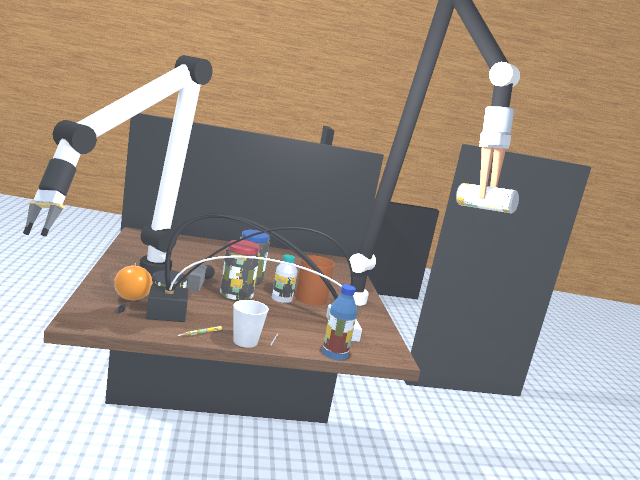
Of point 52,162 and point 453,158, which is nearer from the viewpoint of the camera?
point 52,162

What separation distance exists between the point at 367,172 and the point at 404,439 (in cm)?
101.5

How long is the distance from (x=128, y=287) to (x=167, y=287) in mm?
92

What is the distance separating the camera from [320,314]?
1458mm

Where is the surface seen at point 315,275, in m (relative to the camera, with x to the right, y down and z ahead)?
(-0.012, 0.092, 1.484)

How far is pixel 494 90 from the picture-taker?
1.29 metres

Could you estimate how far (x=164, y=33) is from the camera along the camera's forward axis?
390.4 centimetres

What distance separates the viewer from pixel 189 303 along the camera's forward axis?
1379 millimetres

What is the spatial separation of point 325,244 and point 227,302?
59.7 cm

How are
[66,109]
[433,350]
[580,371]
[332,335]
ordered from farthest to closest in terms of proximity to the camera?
[66,109], [580,371], [433,350], [332,335]

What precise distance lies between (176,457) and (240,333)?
2.776 feet

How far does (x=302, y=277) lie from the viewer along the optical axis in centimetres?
150.3

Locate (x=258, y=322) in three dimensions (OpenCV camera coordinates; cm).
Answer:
(-12.9, 17.3, 120.1)

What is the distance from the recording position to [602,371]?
3.08 m

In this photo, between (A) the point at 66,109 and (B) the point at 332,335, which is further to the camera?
(A) the point at 66,109

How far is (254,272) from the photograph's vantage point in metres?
1.44

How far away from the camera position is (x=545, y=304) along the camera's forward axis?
8.235 ft
